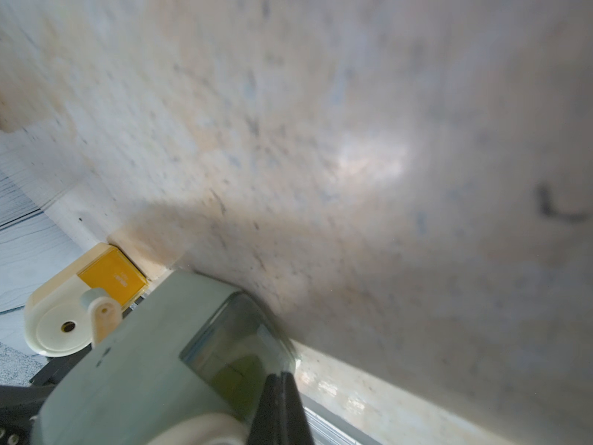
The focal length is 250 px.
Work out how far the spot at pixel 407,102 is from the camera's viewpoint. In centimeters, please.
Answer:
It's 3.3 centimeters away.
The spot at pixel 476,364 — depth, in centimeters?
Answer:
5.0 centimeters.
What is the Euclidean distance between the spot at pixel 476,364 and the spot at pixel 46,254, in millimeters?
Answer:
It comes to 767 millimeters.
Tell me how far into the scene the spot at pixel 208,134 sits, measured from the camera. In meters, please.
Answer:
It's roughly 0.048 meters from the lens.
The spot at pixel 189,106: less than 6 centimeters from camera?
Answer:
Yes.
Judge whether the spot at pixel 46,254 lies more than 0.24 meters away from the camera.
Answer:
Yes.
